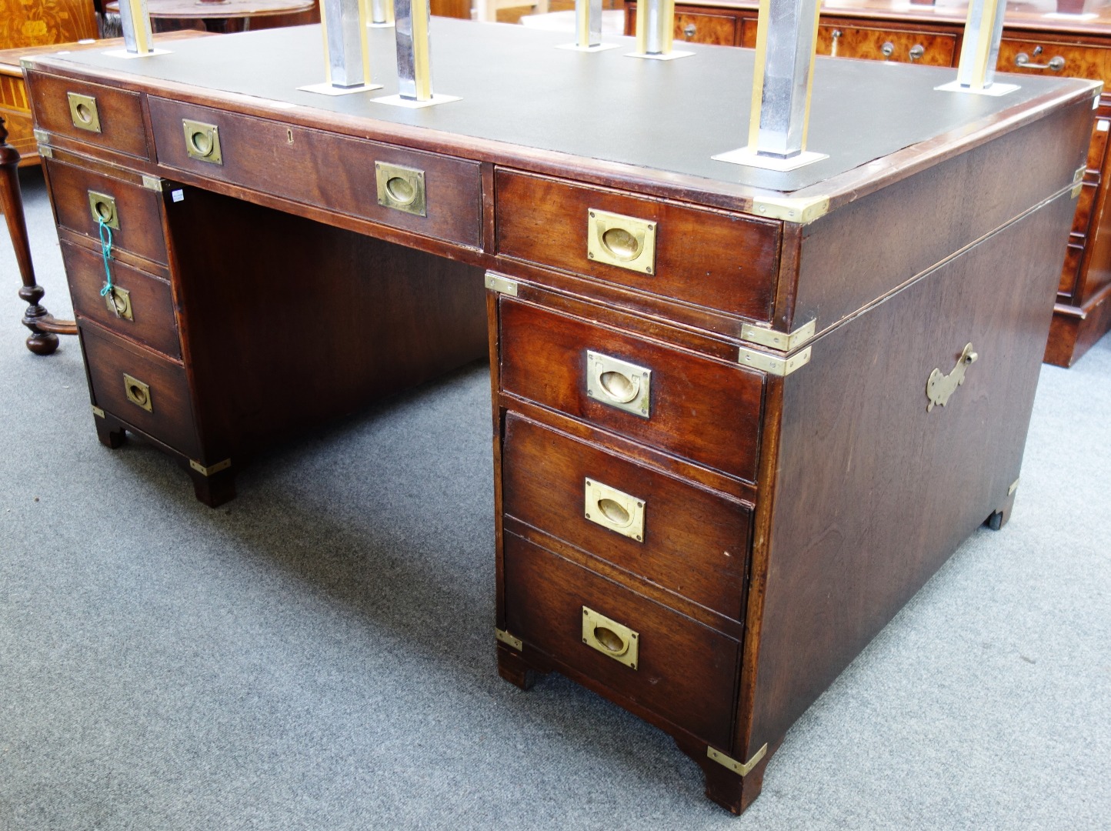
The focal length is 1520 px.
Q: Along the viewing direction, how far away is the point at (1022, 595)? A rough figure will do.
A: about 279 cm
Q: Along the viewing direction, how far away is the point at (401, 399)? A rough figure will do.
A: about 360 cm
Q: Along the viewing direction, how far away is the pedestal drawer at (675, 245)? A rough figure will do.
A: about 201 cm
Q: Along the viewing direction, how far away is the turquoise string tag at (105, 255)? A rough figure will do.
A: about 299 cm
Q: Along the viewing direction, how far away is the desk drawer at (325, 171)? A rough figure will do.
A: about 241 cm
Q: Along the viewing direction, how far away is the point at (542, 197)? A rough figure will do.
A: about 212 cm
